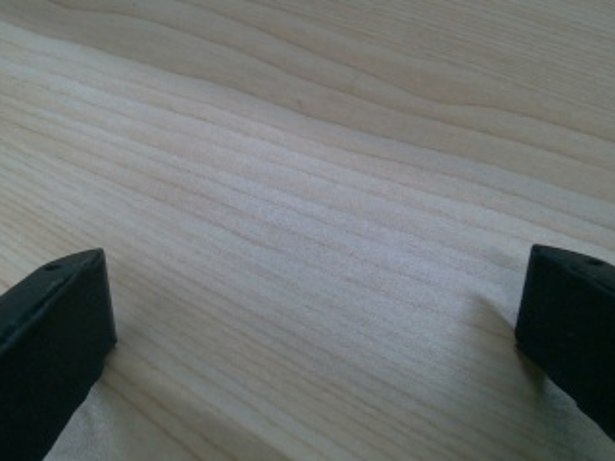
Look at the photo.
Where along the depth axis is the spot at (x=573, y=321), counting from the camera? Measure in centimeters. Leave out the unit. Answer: 7.5
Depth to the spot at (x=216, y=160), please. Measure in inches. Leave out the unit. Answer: 4.7
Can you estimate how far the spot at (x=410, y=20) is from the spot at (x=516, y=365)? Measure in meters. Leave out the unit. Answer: 0.118
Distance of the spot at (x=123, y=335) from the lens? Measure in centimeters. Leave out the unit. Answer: 9.5
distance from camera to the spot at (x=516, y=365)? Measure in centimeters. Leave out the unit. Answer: 9.8
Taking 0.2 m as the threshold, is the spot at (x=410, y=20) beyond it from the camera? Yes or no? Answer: No
